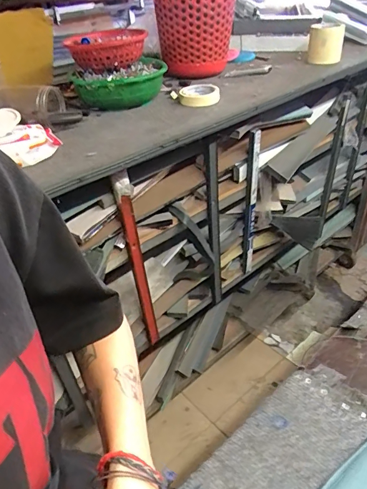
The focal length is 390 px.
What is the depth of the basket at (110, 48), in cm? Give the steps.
Edges: (66, 48), (147, 33)
Real span: about 19.7 cm
Apparent span = sqrt((147 - 66)^2 + (48 - 33)^2) = 82 px
Distance from the camera = focal length * real span / apparent span = 390 * 19.7 / 82 = 93.7 cm
